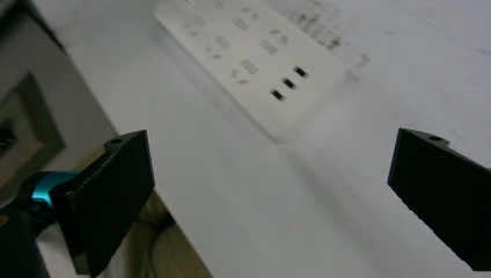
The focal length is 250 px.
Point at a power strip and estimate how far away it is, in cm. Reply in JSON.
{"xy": [270, 65], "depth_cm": 22.8}
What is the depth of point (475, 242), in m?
0.066
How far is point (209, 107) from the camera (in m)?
0.272
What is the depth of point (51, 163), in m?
1.330
